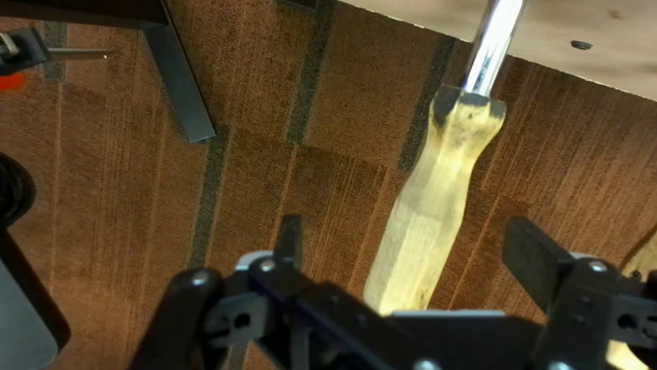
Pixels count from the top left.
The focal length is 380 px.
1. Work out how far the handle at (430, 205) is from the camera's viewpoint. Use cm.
20.7
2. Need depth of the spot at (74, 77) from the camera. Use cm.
96.1
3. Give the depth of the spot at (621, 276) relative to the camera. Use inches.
4.6
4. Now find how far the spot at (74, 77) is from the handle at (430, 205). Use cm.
107.5
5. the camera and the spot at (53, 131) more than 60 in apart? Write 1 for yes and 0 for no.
0
